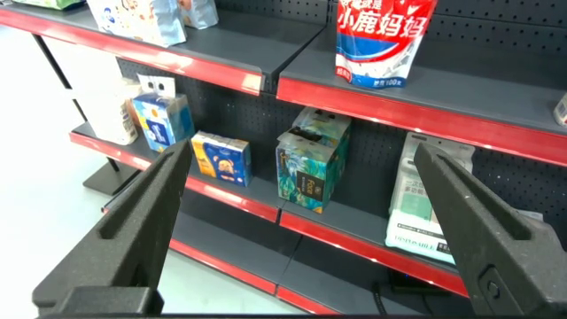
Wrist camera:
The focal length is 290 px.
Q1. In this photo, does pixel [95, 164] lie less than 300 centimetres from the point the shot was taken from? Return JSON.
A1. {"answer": true}

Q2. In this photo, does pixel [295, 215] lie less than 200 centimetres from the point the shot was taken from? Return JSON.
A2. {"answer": true}

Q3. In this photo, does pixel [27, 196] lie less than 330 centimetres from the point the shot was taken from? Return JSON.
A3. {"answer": true}

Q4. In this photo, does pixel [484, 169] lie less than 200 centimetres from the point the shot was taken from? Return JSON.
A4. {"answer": true}

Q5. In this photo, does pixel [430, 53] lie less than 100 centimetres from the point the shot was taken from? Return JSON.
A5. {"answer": true}

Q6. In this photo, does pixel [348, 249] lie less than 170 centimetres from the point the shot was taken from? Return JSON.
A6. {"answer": true}

